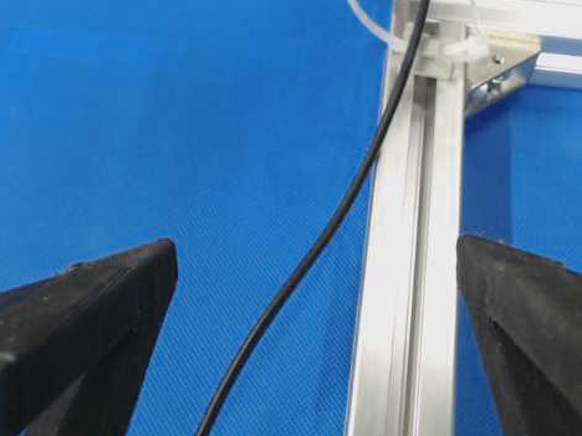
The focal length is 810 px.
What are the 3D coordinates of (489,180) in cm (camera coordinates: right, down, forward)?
(7.2, -1.4, 29.1)

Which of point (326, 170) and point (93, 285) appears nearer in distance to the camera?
point (93, 285)

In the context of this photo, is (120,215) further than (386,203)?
Yes

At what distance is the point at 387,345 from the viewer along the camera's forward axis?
23.0cm

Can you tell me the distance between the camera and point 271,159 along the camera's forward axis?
0.976 feet

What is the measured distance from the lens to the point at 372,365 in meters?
0.227

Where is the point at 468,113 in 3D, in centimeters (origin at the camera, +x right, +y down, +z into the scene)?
(6.6, -3.9, 29.8)

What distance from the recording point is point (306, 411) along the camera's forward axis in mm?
245

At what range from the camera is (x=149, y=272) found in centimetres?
14.3

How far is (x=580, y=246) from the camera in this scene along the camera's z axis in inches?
10.89

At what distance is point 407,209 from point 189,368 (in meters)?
0.084

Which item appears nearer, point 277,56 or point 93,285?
point 93,285

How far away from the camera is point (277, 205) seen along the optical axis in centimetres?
28.7

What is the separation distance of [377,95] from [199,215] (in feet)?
0.283

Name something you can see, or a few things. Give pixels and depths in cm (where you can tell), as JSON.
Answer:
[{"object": "wire", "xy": [340, 220]}, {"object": "frame rail", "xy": [408, 319], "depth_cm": 23.6}]

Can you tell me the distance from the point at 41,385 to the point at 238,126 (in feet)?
0.700

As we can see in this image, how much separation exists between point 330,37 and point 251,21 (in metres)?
0.034

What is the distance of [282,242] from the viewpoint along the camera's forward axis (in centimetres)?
27.8
